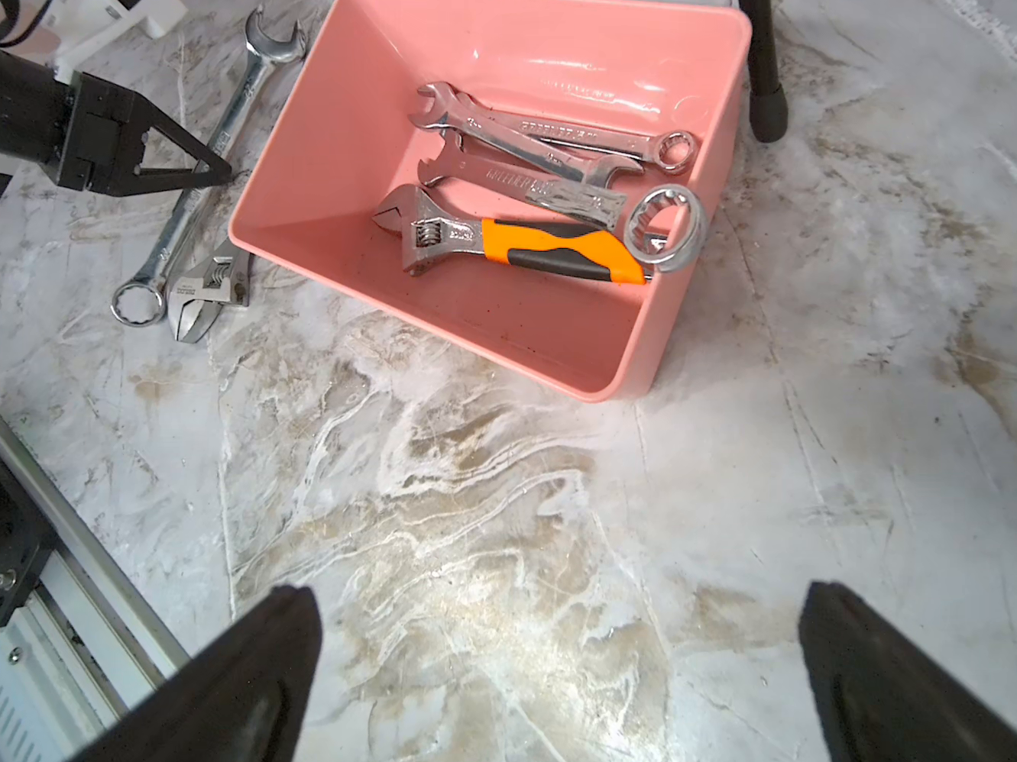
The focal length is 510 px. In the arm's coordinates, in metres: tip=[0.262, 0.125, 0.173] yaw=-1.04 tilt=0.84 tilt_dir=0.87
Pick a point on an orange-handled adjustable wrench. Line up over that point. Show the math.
Orange-handled adjustable wrench: pixel (554, 250)
Going straight down, the gripper lands at: (686, 545)
Gap right in the image ≈ -0.059 m
Gap up in the image ≈ 0.139 m
Image right, in the arm's axes = (cos(yaw), sin(yaw)) = (cos(-1.04), sin(-1.04)) = (0.506, -0.862)
Image up, in the arm's axes = (-sin(yaw), cos(yaw)) = (0.862, 0.506)
Move = gap right × image right + gap up × image up = -0.059 × (0.506, -0.862) + 0.139 × (0.862, 0.506) = (0.090, 0.121) m
New position = tip + move = (0.262, 0.125) + (0.090, 0.121) = (0.352, 0.246) m
Length of the move = √(0.090² + 0.121²) = 0.151 m
Lined up to begin with (within 0.02 m)? 0.151 ≥ 0.02, so no
